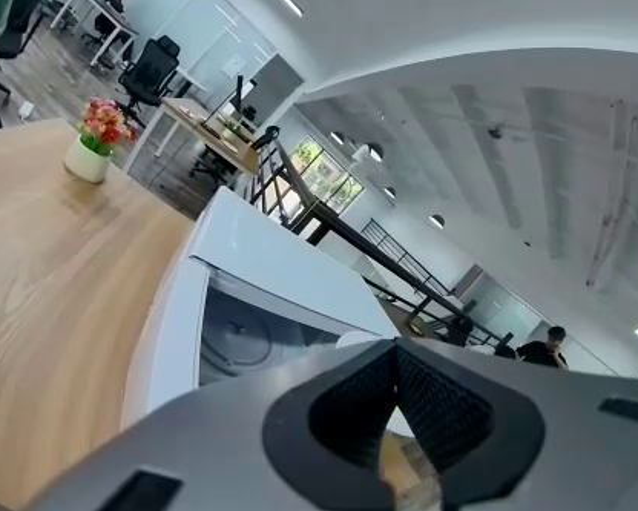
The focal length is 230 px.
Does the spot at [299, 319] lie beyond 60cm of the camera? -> no
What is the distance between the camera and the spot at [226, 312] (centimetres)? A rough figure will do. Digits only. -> 51
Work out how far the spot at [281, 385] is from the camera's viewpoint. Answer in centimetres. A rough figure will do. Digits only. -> 8
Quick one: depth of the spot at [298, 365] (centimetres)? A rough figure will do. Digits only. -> 9
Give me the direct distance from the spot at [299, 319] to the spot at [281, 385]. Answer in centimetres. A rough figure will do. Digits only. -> 28
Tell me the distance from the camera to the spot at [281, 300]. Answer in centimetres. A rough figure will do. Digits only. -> 32
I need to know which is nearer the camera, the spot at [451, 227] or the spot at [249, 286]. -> spot at [249, 286]
